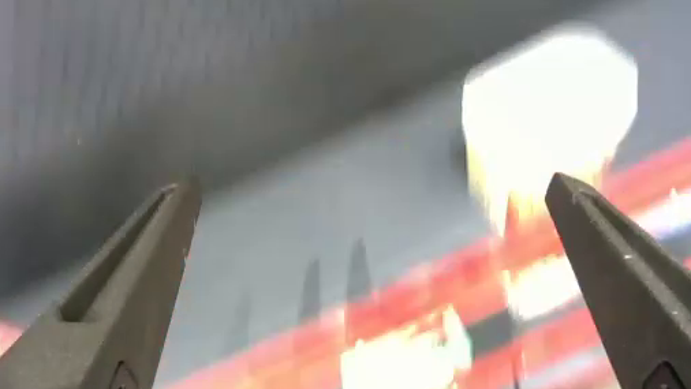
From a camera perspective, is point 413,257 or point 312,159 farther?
point 312,159

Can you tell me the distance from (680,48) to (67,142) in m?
0.544

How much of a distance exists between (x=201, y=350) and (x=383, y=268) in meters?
0.139

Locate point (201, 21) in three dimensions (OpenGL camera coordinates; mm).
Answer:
(-140, 168, -436)

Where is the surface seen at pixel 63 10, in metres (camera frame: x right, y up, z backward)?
(-0.246, 0.161, -0.391)

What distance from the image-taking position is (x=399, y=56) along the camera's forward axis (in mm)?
396

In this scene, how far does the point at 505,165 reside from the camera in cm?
25.8

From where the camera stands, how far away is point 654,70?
1.040 feet

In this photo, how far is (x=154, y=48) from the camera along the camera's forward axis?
0.440 metres

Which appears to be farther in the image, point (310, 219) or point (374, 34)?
point (374, 34)

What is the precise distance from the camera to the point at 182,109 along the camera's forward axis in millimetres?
437

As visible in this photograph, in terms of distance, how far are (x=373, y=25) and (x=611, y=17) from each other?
196mm

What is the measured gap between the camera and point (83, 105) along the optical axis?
0.459 meters

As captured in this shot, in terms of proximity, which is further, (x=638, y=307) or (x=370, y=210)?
(x=370, y=210)

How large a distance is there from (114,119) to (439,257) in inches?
14.16

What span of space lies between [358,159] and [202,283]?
15.2cm

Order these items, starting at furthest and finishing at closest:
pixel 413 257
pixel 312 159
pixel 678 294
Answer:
pixel 312 159 → pixel 413 257 → pixel 678 294

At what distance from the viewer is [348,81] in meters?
0.398

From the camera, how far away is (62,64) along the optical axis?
0.422m

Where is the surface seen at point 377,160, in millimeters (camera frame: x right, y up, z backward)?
(24, 26, -347)

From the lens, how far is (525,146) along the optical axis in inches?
9.54

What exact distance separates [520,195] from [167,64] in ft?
1.196

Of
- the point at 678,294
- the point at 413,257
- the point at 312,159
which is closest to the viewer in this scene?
the point at 678,294
